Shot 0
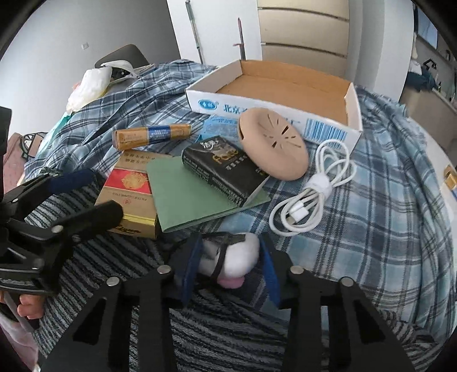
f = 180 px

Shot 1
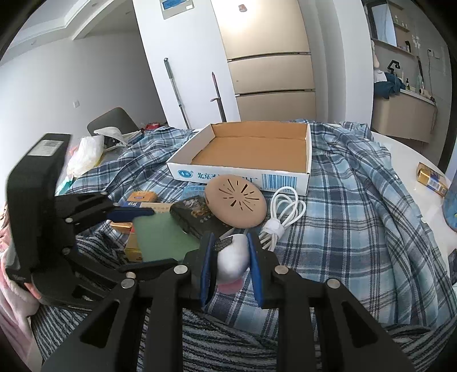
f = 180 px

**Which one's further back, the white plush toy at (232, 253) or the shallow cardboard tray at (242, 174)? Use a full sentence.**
For the white plush toy at (232, 253) versus the shallow cardboard tray at (242, 174), the deeper object is the shallow cardboard tray.

